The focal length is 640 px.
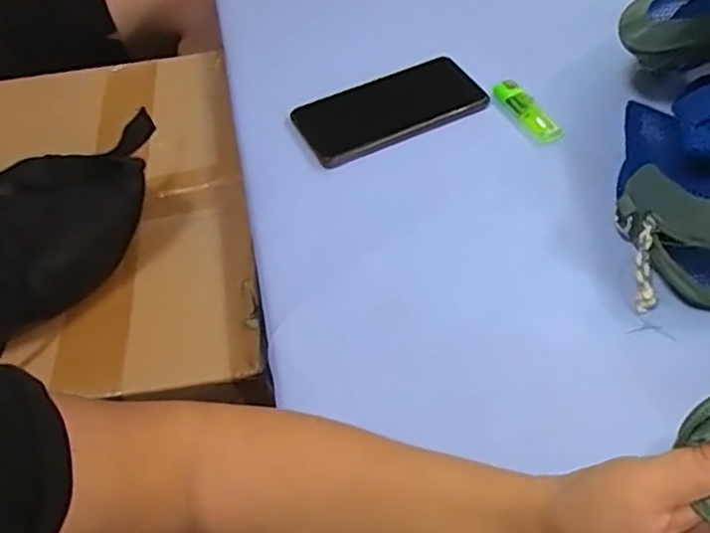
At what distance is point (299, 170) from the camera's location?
1.768 feet

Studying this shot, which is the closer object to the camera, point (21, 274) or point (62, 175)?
point (21, 274)

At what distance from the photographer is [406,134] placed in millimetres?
556

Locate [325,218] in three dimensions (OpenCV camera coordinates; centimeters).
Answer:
(-2.3, -3.8, 49.6)

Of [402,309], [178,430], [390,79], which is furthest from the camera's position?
[390,79]

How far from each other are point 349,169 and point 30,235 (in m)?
0.252

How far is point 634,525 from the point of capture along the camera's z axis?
0.256 m

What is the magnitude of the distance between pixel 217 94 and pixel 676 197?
19.18 inches

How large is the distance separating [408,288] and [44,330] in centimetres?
29.0

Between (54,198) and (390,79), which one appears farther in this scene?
(390,79)

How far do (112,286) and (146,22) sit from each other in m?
0.595

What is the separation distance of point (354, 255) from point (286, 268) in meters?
0.051

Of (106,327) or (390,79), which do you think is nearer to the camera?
(106,327)

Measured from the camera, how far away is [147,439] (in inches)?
13.26

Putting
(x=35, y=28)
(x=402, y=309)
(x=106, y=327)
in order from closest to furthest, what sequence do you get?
(x=402, y=309), (x=106, y=327), (x=35, y=28)

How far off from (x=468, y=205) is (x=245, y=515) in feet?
0.890

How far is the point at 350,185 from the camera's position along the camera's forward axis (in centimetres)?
51.8

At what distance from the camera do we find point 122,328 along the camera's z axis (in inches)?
20.03

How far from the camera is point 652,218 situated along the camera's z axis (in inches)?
17.13

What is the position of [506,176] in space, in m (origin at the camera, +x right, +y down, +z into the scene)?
(0.119, -0.071, 0.499)

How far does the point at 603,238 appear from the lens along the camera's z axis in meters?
0.487

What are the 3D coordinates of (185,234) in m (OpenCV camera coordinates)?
(-0.149, -0.028, 0.560)

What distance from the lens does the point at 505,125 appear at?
1.801 feet
